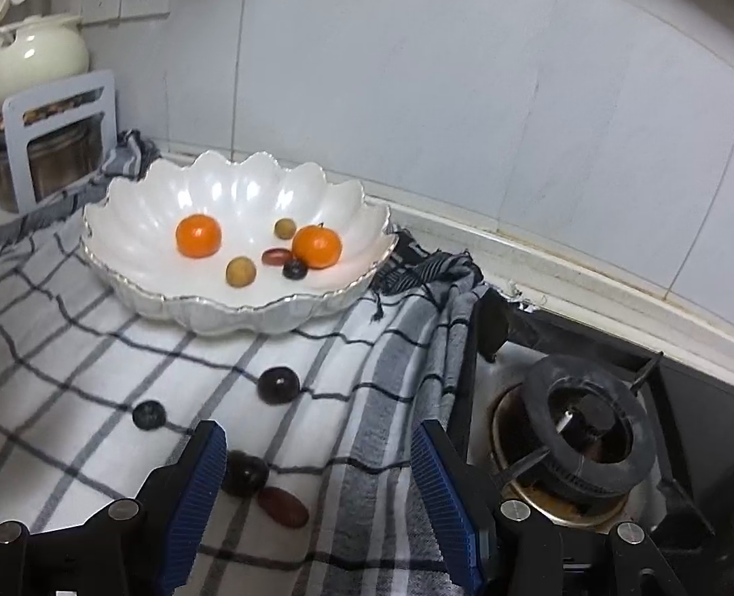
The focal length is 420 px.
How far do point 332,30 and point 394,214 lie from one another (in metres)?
0.223

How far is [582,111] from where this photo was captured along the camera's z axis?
1.209ft

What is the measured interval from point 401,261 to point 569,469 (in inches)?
10.40

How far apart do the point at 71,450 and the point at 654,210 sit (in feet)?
1.945

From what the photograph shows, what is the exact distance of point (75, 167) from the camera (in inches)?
17.54

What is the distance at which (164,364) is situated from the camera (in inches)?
10.99

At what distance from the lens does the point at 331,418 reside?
274 millimetres

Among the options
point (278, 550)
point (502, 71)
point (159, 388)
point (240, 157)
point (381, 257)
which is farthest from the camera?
point (240, 157)

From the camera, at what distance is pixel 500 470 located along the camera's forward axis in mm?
254

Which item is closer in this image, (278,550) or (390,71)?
(278,550)

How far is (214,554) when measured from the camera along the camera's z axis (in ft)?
0.596

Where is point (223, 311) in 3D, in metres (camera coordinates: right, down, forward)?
(-0.088, 0.008, 0.248)

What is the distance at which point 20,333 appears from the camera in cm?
26.0

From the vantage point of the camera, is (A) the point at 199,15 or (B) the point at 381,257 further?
(A) the point at 199,15

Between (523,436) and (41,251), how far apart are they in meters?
0.467

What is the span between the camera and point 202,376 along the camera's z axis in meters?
0.278

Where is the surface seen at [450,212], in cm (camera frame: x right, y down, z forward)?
(9.8, -9.9, 47.3)

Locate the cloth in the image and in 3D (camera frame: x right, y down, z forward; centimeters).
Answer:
(222, 376), at (-10.3, 5.6, 28.2)
